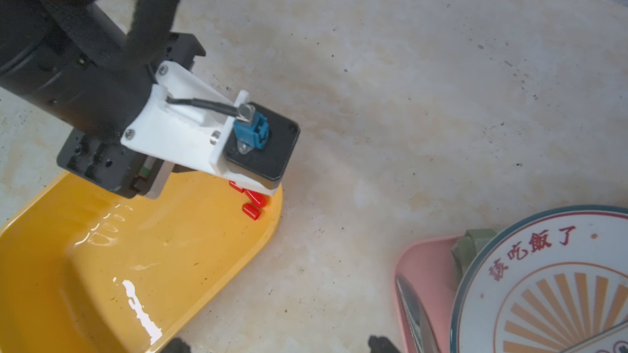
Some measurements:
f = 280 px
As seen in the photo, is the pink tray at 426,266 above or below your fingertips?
above

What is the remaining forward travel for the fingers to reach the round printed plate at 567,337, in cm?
7.4

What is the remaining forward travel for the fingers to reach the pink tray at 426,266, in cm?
12.2

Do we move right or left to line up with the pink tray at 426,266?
right

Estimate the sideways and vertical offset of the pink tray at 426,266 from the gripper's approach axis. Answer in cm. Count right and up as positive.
12.2, -7.7

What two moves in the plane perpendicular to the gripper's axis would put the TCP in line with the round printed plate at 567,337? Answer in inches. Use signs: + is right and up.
8.1, -3.7

